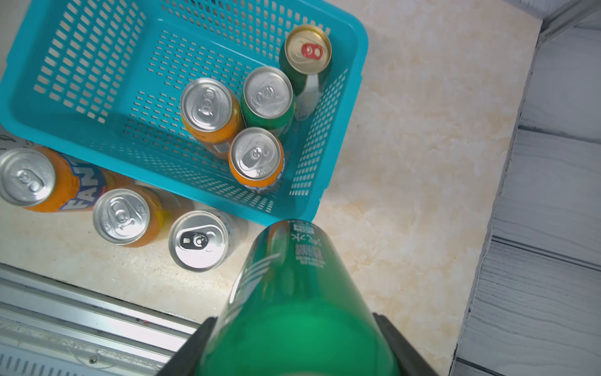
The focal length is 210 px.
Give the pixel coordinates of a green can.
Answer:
[302, 293]

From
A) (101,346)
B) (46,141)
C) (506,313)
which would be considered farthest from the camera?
(506,313)

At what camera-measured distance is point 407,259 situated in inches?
14.35

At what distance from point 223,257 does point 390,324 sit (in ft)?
0.51

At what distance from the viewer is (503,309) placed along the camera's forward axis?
1.236 feet

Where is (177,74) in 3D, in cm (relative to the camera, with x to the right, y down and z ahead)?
(-18.8, -18.2, 33.1)

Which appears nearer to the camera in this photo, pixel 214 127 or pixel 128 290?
pixel 214 127

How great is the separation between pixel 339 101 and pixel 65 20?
31.9 cm

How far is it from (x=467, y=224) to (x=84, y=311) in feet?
2.09

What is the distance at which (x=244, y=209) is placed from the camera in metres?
0.24

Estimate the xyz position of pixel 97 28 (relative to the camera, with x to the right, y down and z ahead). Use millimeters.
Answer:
(-248, -197, 262)

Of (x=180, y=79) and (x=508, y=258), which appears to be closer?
(x=180, y=79)

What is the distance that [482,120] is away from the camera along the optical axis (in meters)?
0.39

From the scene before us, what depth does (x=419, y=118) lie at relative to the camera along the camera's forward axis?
375mm

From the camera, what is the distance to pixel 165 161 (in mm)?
304

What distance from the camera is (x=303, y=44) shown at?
23.8 centimetres

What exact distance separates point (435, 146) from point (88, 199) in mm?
516

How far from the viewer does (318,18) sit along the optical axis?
264 millimetres
